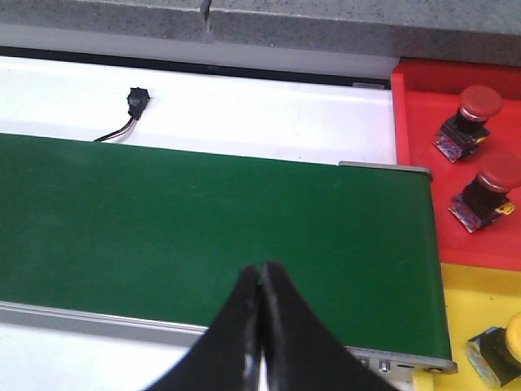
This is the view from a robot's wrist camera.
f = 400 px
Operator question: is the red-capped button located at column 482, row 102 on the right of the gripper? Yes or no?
yes

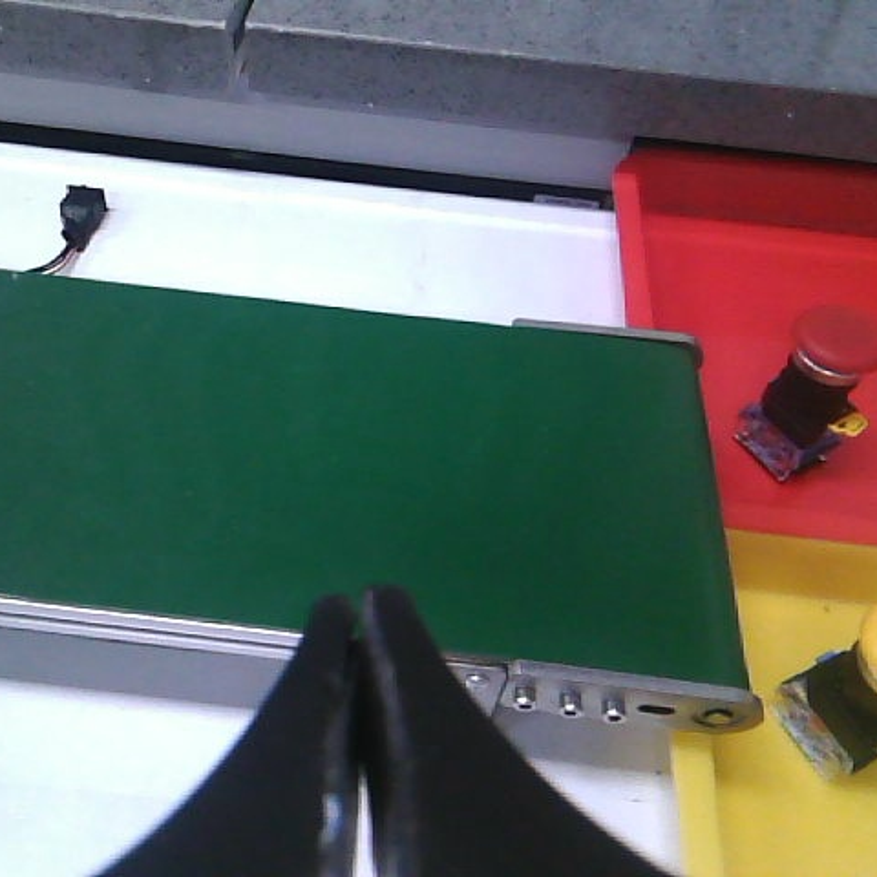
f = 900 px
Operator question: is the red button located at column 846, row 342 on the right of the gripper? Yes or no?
yes

